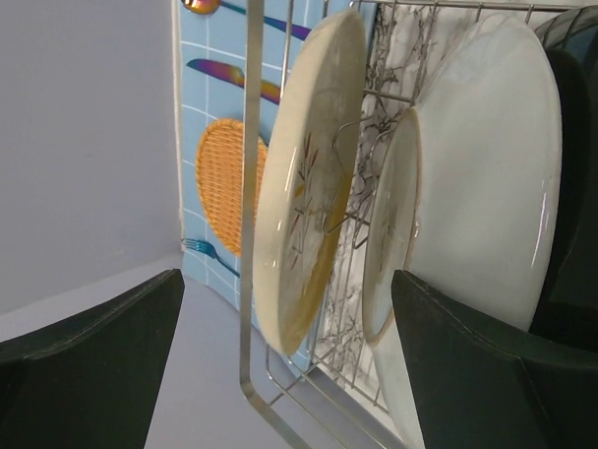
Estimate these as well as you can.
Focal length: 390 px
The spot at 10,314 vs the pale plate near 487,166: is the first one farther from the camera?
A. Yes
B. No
A
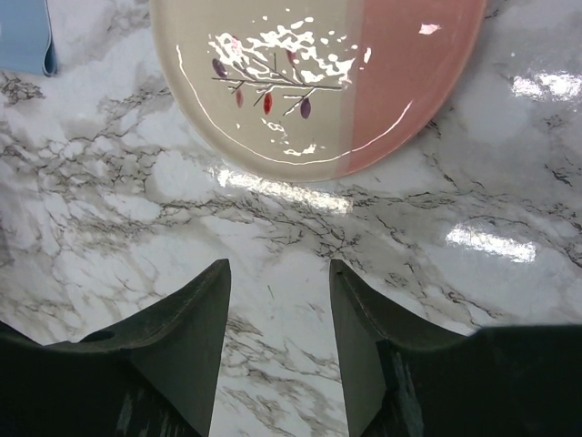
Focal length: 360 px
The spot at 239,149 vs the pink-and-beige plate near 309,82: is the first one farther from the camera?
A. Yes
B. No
A
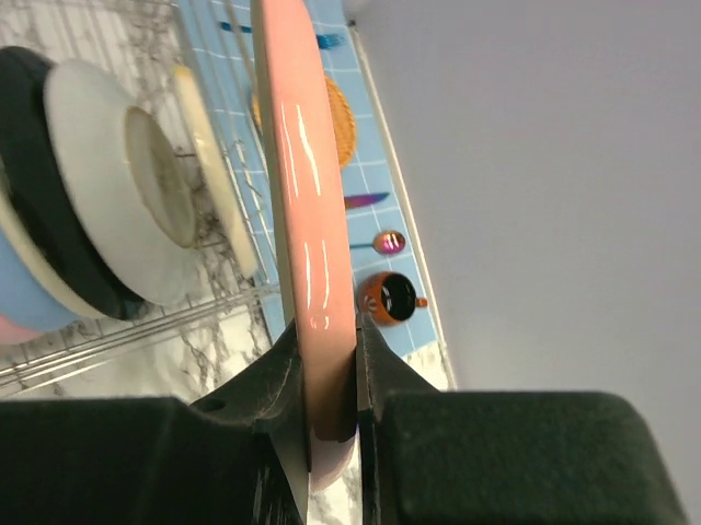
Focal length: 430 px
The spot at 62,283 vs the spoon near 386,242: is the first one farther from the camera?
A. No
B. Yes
A
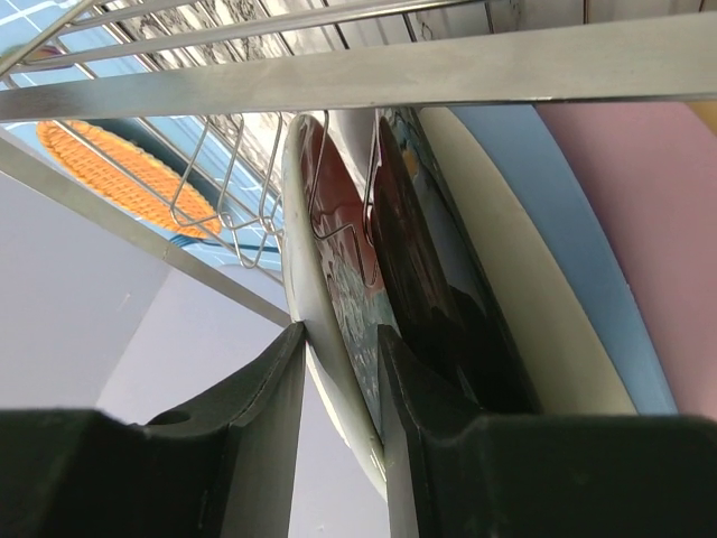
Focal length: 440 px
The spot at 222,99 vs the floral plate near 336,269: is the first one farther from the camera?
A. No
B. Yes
A
